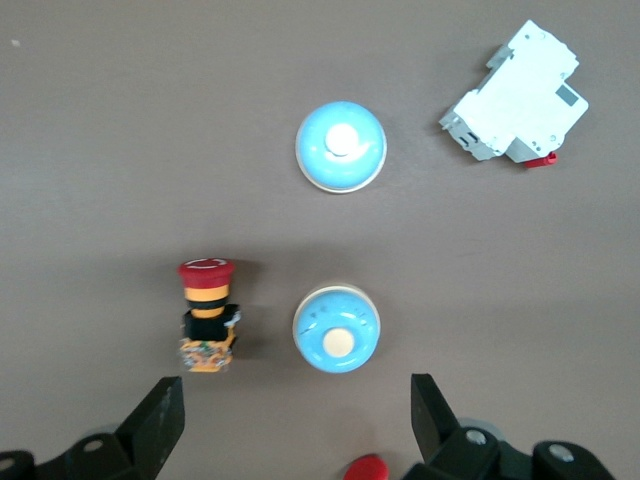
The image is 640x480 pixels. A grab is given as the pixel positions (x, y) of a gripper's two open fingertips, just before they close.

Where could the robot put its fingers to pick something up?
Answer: [[174, 309], [254, 313]]

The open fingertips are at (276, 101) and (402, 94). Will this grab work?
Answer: No

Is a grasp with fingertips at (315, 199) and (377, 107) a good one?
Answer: Yes

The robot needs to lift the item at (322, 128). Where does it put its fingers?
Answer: [[283, 134], [398, 165]]

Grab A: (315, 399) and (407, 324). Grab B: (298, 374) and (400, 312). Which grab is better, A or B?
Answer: B

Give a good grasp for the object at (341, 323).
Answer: [[279, 328], [392, 319]]

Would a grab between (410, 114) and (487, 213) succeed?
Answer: No

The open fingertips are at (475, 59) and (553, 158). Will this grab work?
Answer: Yes

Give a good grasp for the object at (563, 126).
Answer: [[459, 85], [541, 172]]

